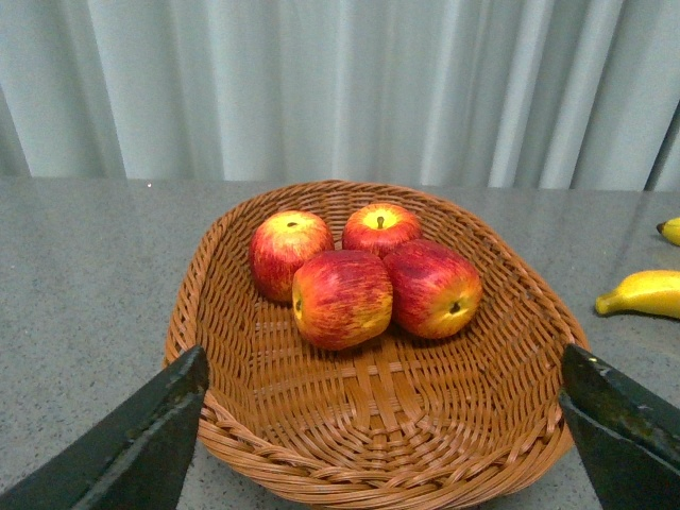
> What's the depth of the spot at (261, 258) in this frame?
32.5 cm
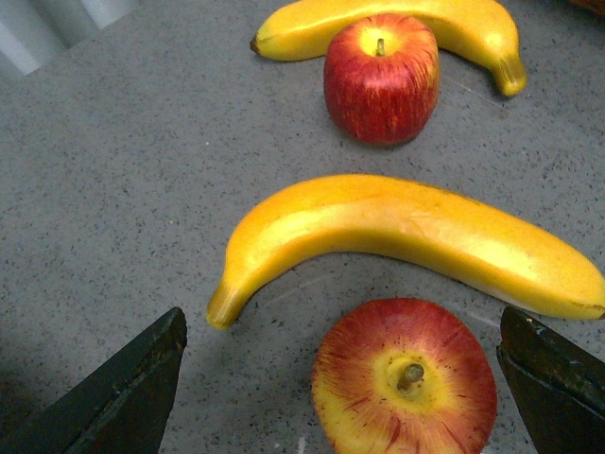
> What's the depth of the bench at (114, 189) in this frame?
26.2 cm
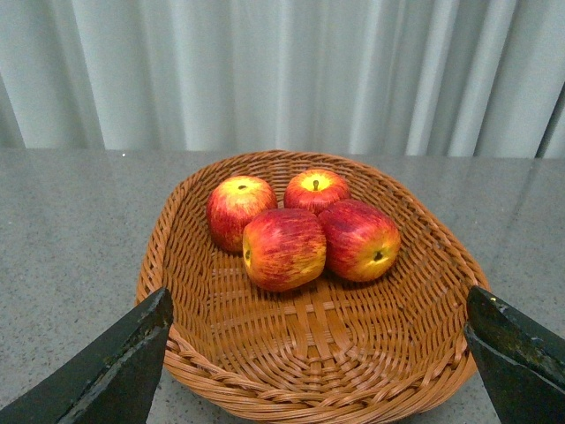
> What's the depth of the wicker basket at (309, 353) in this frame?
24.9 cm
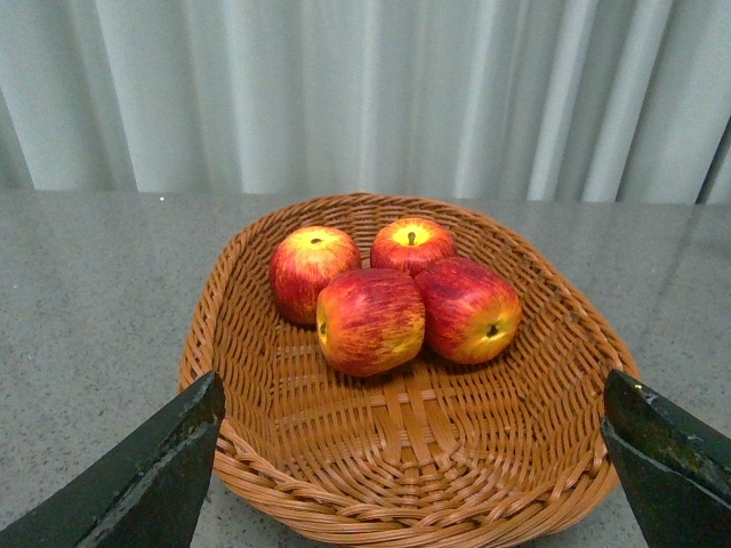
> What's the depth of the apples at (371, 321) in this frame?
26.4 cm
